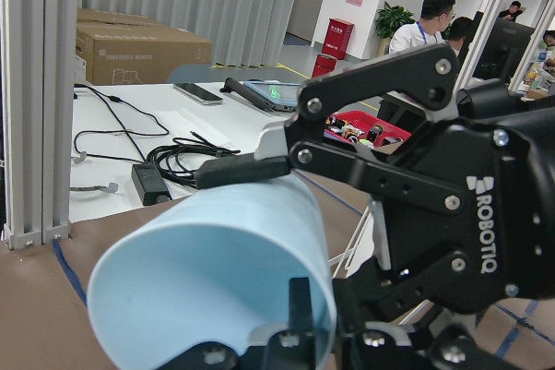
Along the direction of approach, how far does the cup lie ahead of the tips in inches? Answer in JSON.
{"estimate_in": 0.9}
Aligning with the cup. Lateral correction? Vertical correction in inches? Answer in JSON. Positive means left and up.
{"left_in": 2.1, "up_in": 0.0}
